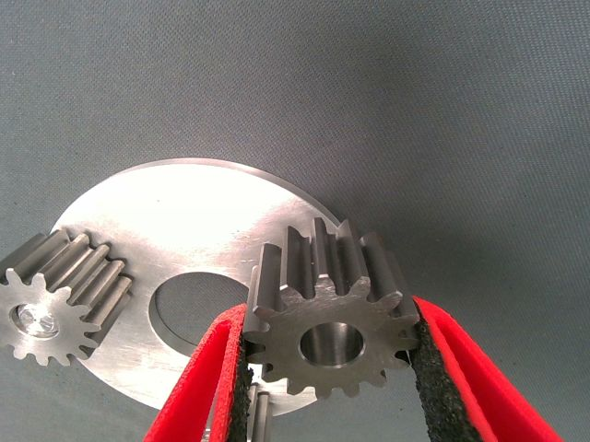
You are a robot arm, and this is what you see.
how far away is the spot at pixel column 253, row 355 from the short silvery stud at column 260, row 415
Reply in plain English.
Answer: The segment joining the short silvery stud at column 260, row 415 and the spot at pixel column 253, row 355 has a length of 94 millimeters.
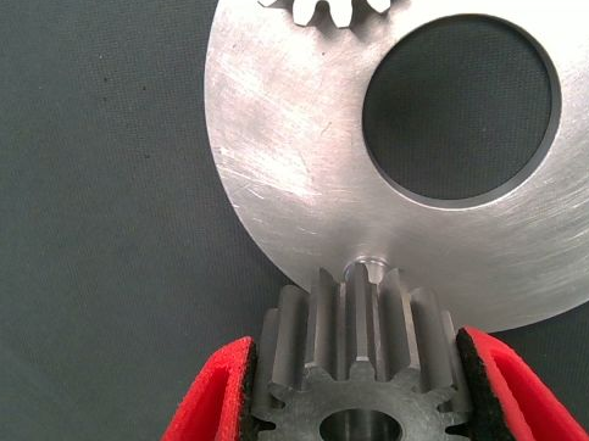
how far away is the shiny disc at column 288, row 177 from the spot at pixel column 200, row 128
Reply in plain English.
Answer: The segment joining the spot at pixel column 200, row 128 and the shiny disc at column 288, row 177 has a length of 31 millimeters.
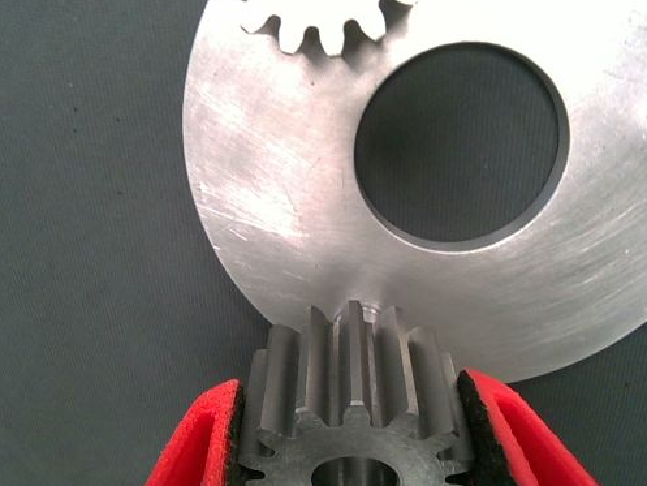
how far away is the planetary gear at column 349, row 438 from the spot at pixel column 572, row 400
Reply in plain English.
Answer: The segment joining the spot at pixel column 572, row 400 and the planetary gear at column 349, row 438 has a length of 104 millimeters.
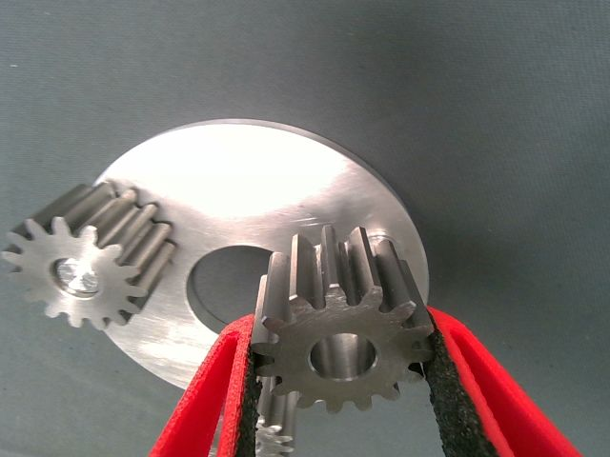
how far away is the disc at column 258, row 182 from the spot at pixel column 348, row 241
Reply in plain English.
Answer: The segment joining the spot at pixel column 348, row 241 and the disc at column 258, row 182 has a length of 41 millimeters.
